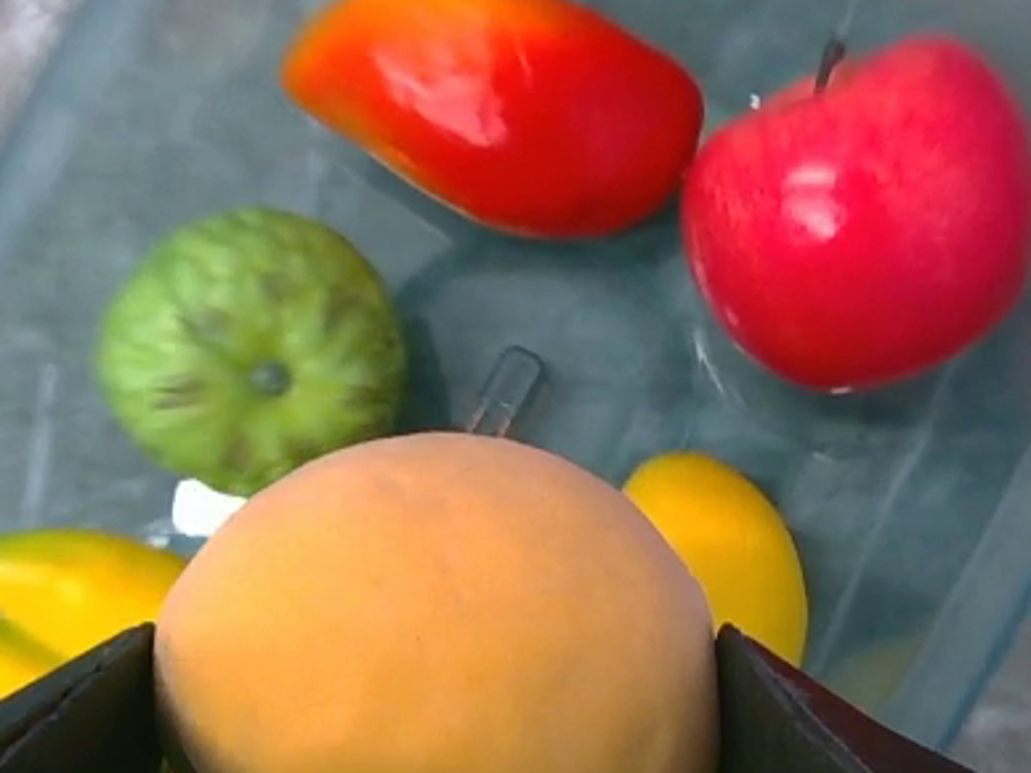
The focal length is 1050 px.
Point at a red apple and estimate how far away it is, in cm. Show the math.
Location: (856, 211)
Endpoints: (808, 85), (938, 364)
Size in pixels = sqrt((938 - 808)**2 + (364 - 85)**2) = 308 px
True size ~ 6.7 cm
Depth = focal length * true size / size in pixels = 1050 * 6.7 / 308 = 22.8 cm
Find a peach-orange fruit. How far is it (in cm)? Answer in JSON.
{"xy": [439, 721], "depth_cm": 11.0}
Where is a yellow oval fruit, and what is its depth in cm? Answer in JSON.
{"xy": [740, 548], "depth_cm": 24.2}
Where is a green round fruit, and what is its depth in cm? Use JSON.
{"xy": [248, 346], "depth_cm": 24.9}
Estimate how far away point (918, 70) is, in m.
0.213
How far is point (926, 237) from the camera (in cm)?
21.4
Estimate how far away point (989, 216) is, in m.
0.214
